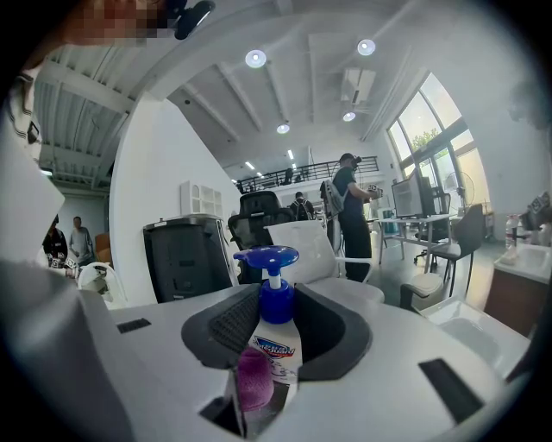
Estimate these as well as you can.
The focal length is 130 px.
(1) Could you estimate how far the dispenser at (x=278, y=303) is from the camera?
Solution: Approximately 9.2 cm
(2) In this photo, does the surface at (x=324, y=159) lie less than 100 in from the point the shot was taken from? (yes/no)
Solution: No
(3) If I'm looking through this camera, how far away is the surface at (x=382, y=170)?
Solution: Approximately 457.3 cm
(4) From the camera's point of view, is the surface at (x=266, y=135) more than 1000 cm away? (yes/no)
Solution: No
